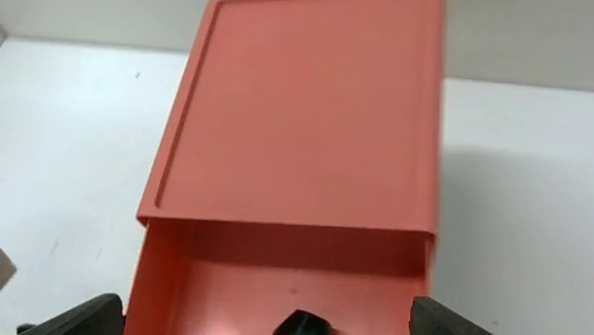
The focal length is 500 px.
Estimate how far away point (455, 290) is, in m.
0.478
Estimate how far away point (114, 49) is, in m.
0.748
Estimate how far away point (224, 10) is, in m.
0.391
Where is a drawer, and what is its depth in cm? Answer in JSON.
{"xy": [221, 311], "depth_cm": 35.2}
